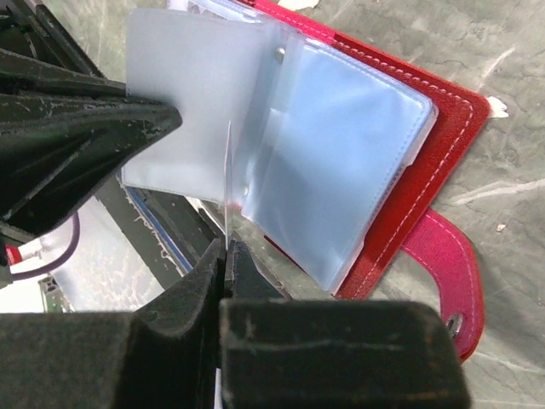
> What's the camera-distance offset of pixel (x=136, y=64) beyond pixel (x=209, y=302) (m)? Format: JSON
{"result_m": 0.057}
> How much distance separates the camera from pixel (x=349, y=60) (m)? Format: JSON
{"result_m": 0.130}
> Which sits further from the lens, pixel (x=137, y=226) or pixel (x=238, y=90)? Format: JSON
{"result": "pixel (x=137, y=226)"}
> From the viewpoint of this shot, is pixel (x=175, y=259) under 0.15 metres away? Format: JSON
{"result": false}
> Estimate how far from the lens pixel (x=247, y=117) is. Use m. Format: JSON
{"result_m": 0.168}
